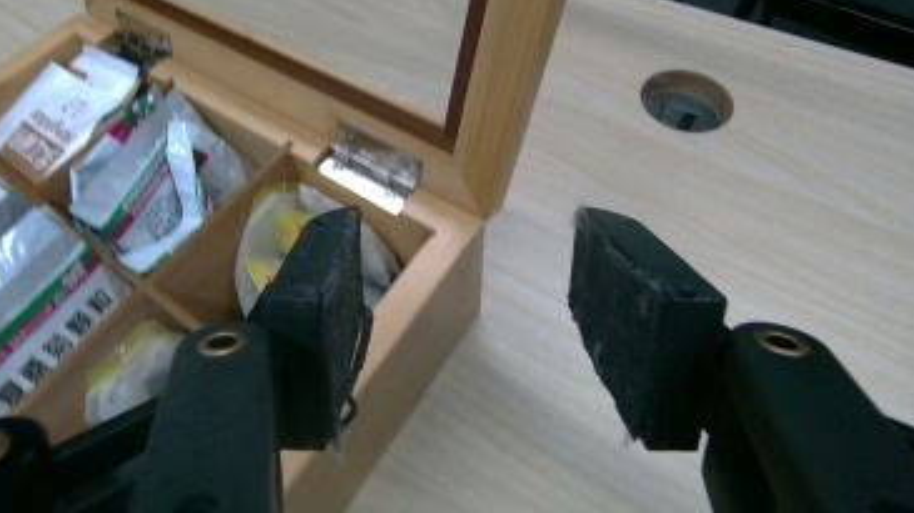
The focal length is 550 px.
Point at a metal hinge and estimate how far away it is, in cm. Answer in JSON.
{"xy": [366, 166], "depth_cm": 19.7}
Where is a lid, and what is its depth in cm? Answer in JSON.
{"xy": [399, 16], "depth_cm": 36.6}
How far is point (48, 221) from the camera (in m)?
0.180
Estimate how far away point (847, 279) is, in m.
0.241
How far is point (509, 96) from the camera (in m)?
0.159
